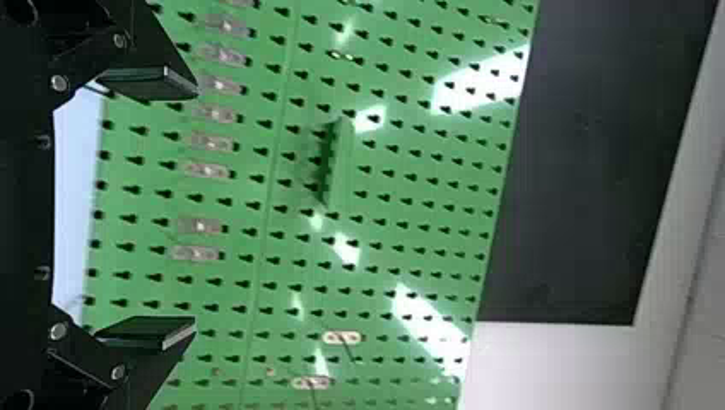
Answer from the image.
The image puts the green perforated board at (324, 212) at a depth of 28.1 inches.
